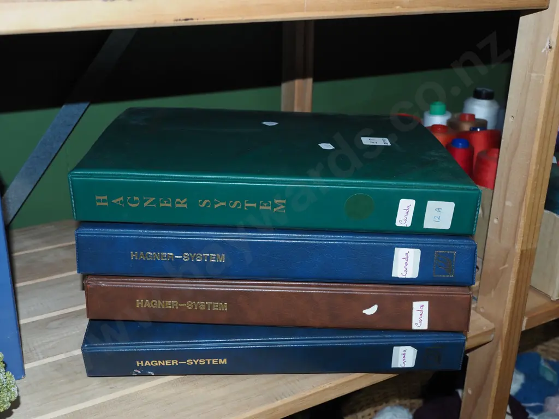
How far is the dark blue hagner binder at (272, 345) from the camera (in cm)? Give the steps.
Opposite edges: (82, 347), (463, 347)
Physical size ≈ 37.2 cm
Size in the image = 463 − 82 = 381 px
Focal length ≈ 680 px
Depth = focal length × physical size ÷ size in the image = 680 × 37.2 ÷ 381 = 66.4 cm
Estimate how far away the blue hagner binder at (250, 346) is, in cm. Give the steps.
Opposite edges: (82, 348), (465, 348)
Physical size ≈ 37.4 cm
Size in the image = 465 − 82 = 383 px
Depth = focal length × physical size ÷ size in the image = 680 × 37.4 ÷ 383 = 66.4 cm
